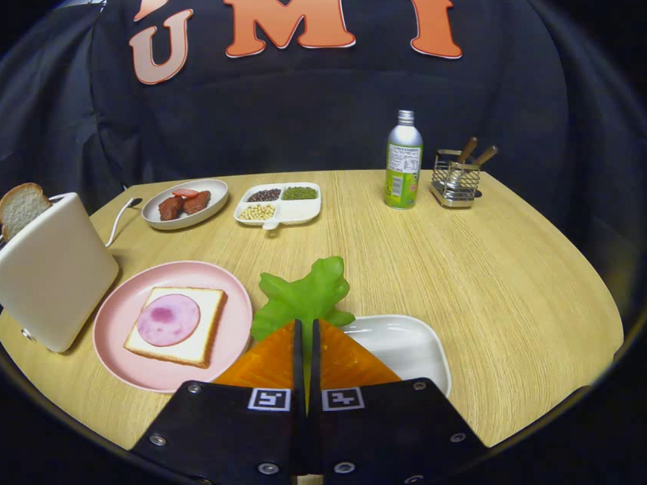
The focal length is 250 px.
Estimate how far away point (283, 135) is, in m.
0.716
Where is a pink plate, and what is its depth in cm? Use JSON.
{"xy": [153, 375], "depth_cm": 17.0}
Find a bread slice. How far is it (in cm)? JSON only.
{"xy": [191, 352], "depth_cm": 18.4}
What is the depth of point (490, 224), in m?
0.377
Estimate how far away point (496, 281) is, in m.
0.254
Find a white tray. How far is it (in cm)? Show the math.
Location: (296, 211)
Edge pixels: (234, 209), (320, 203)
Size in the image = √((320 − 234)² + (209 − 203)²) = 86 px
Real size ≈ 17.4 cm
Depth = focal length × real size ÷ size in the image = 250 × 17.4 ÷ 86 = 50.6 cm
